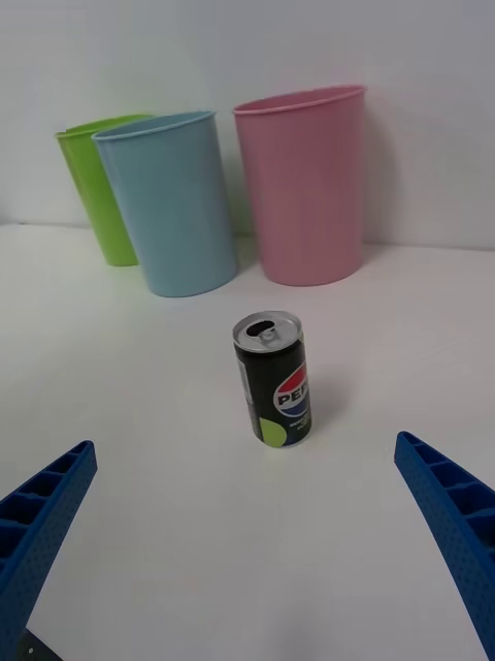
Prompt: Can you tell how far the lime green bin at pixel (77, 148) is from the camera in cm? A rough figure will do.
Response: 61 cm

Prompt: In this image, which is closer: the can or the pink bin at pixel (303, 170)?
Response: The can

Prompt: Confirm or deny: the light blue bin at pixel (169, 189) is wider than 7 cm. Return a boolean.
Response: True

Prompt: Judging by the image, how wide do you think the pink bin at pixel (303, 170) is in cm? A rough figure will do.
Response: 14 cm

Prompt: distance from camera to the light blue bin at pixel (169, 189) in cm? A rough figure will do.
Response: 50 cm

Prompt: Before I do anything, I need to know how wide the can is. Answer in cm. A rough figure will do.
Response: 5 cm

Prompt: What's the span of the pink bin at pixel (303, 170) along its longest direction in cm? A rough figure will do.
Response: 26 cm

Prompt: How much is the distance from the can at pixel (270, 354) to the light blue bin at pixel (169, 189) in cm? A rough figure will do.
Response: 31 cm

